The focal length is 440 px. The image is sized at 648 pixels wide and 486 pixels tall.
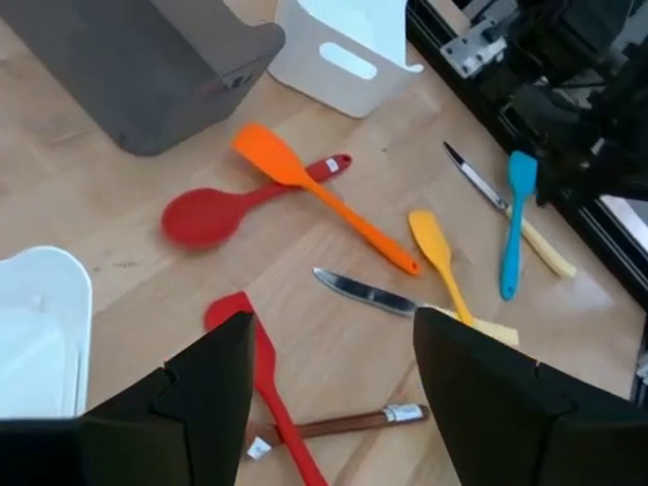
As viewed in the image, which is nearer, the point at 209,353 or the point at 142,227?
the point at 209,353

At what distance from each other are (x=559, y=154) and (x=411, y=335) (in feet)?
0.683

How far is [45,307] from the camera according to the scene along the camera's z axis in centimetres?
23.4

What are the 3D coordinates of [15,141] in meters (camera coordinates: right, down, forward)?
(-0.203, -0.067, 0.272)

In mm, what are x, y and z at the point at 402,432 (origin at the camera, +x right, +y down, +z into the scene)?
(59, 144, 334)

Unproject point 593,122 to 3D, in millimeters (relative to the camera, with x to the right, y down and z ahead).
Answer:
(218, -98, 370)

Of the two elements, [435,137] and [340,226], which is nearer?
[340,226]

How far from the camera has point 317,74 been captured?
0.411 meters

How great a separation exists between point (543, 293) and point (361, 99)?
293 mm

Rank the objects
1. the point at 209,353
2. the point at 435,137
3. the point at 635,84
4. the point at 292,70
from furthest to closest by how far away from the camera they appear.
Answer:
the point at 435,137, the point at 292,70, the point at 635,84, the point at 209,353

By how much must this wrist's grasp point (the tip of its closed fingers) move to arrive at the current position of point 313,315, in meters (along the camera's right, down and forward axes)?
(-0.010, 0.035, 0.225)

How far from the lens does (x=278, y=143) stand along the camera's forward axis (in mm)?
363

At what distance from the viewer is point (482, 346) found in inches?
3.29

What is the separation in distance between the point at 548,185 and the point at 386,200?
27.2 centimetres

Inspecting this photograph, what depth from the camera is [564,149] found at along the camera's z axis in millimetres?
384

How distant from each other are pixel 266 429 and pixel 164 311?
0.100m

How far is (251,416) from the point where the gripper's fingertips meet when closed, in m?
0.196

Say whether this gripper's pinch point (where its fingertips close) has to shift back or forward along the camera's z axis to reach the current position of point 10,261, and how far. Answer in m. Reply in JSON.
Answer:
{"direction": "forward", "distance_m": 0.077}

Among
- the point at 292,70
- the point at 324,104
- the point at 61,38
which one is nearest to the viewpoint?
the point at 61,38

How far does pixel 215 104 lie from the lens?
0.320 metres

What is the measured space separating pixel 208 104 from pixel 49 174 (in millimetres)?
117

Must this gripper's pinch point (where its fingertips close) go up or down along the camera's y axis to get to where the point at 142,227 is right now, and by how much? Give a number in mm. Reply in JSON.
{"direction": "up", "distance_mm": 31}

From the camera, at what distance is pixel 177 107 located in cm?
27.1

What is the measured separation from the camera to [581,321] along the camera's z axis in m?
0.517

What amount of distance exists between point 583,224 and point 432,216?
0.863 ft

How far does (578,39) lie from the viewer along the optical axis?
0.496 meters

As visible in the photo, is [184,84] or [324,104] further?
[324,104]
